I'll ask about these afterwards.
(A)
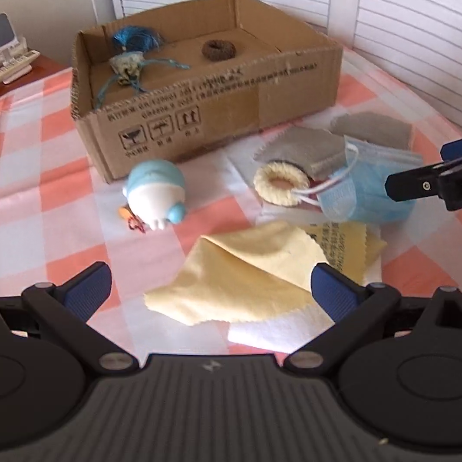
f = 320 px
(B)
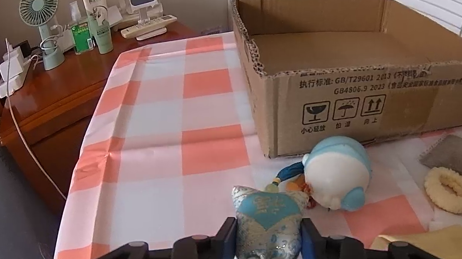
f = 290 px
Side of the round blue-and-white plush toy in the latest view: right.
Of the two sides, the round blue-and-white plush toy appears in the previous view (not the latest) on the left.
